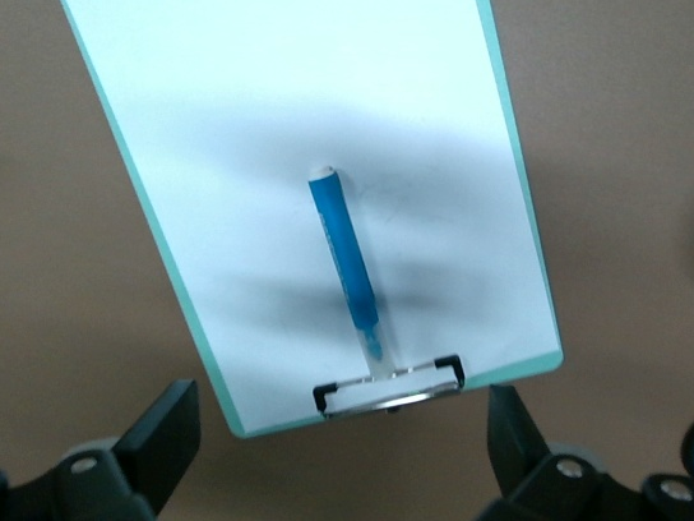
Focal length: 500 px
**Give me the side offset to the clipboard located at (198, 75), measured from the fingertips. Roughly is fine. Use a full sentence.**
The lateral offset of the clipboard from the gripper fingertips is 89 mm to the left.

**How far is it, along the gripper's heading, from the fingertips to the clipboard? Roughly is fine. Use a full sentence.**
Ignoring sideways offset, the clipboard is ahead of the fingertips along the gripper's axis by 126 mm.

